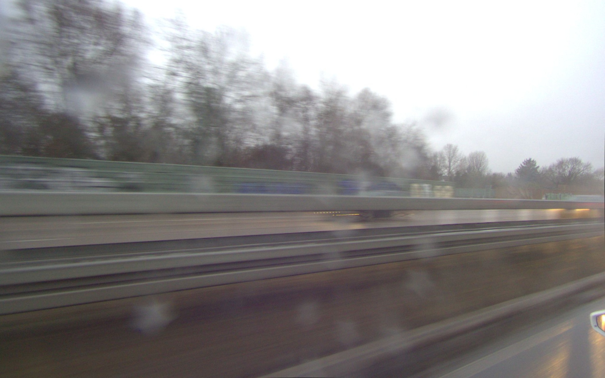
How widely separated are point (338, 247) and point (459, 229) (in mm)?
2856

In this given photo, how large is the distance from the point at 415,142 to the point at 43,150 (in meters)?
30.3

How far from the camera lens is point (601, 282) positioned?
524 cm

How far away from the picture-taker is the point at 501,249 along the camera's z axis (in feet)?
21.0

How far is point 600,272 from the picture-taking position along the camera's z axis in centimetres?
585

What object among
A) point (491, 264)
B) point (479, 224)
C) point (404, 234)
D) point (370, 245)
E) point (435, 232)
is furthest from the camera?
point (479, 224)

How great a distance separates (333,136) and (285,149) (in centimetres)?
422

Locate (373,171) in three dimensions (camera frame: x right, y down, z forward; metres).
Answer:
(6.03, -1.70, 27.24)

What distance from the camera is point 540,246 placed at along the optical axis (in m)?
7.63

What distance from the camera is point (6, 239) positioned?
7.37 feet

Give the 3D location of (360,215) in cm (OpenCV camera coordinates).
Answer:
(74, 31, 413)

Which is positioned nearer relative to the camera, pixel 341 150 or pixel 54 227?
pixel 54 227

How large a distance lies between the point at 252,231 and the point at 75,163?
627 inches

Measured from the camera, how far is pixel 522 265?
5887mm

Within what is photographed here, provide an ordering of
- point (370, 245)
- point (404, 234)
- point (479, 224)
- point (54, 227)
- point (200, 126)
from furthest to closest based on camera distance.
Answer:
point (200, 126), point (479, 224), point (404, 234), point (370, 245), point (54, 227)

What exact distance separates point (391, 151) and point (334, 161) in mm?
11849

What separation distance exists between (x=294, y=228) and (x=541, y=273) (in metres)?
4.71

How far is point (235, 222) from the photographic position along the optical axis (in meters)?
3.18

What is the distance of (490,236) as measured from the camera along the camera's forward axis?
5423mm

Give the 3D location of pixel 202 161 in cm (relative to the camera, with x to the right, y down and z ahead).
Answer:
(-717, -203, 2171)

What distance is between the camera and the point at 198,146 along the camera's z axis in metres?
21.5

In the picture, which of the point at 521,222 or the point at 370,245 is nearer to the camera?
the point at 370,245
